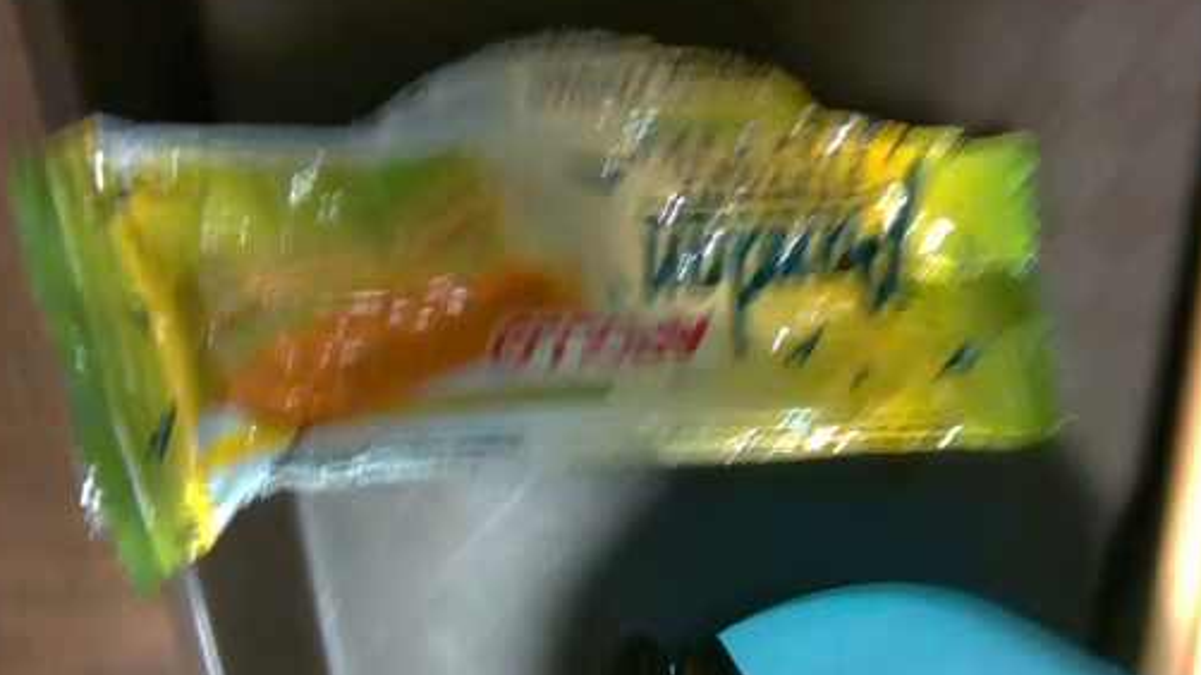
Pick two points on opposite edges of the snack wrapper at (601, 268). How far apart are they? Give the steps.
True size ≈ 13.3 cm
Edge pixels: (65, 354), (1031, 201)
Size in pixels = √((1031 − 65)² + (354 − 201)²) = 978 px
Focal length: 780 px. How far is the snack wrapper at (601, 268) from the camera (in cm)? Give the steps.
Depth = focal length × true size ÷ size in pixels = 780 × 13.3 ÷ 978 = 10.6 cm
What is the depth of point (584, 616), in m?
0.137
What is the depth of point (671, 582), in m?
0.137
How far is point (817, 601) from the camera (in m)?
0.143
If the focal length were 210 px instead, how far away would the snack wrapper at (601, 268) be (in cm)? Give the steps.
Depth = focal length × true size ÷ size in pixels = 210 × 13.3 ÷ 978 = 2.9 cm
